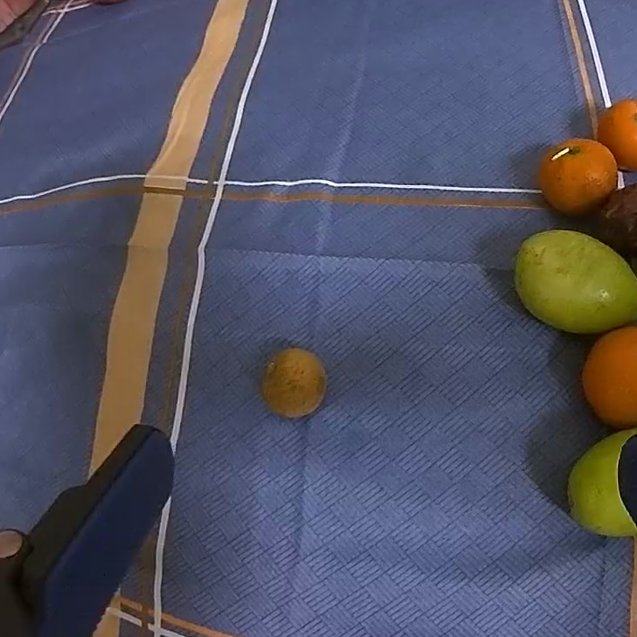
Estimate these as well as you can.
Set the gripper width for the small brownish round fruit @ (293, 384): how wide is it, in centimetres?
2.4cm.
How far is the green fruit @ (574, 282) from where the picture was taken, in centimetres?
18.7cm.
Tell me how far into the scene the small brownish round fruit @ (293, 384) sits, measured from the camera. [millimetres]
196mm.
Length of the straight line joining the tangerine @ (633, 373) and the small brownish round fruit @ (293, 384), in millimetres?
124mm.
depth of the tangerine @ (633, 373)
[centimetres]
17.2cm.
